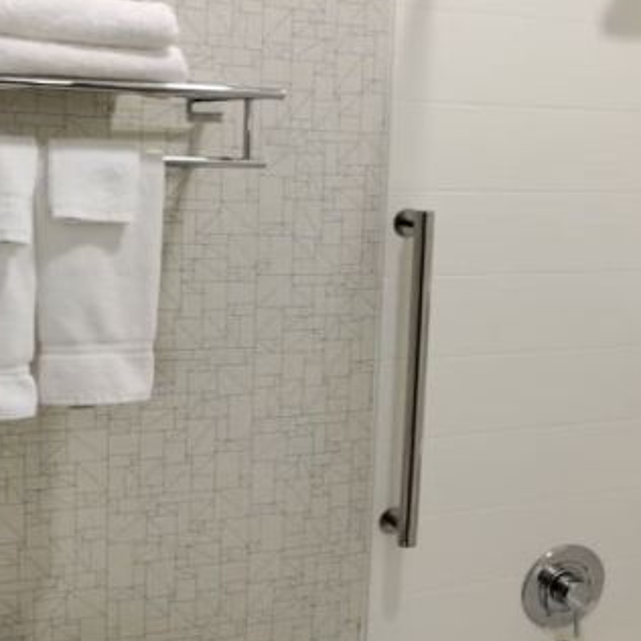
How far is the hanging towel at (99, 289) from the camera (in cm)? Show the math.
Opposite edges: (101, 141), (99, 405)
Real size ≈ 35.9 cm
Size in the image = √((101 - 99)² + (405 - 141)²) = 264 px
Focal length ≈ 1030 px
Distance from the camera = focal length × real size / size in the image = 1030 × 35.9 / 264 = 140.1 cm
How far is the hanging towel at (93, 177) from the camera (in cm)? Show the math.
Opposite edges: (46, 181), (140, 181)
Real size ≈ 12.5 cm
Size in the image = 140 - 46 = 94 px
Distance from the camera = focal length × real size / size in the image = 1030 × 12.5 / 94 = 137.0 cm
